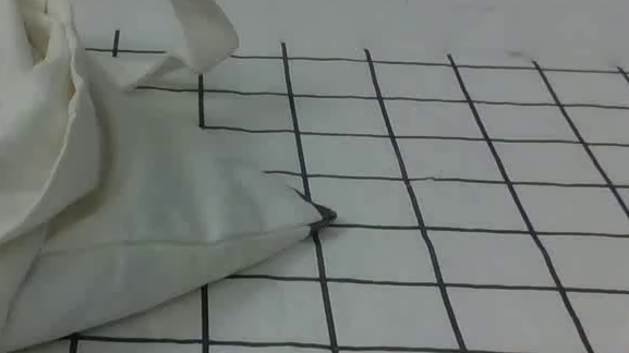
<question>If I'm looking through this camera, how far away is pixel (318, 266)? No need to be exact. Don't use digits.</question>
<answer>forty centimetres</answer>
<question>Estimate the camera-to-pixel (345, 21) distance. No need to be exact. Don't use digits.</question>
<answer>fifty-seven centimetres</answer>
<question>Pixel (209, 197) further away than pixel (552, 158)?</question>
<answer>no</answer>
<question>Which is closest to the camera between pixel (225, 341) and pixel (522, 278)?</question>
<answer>pixel (225, 341)</answer>
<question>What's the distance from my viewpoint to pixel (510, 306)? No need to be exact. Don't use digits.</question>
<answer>thirty-nine centimetres</answer>
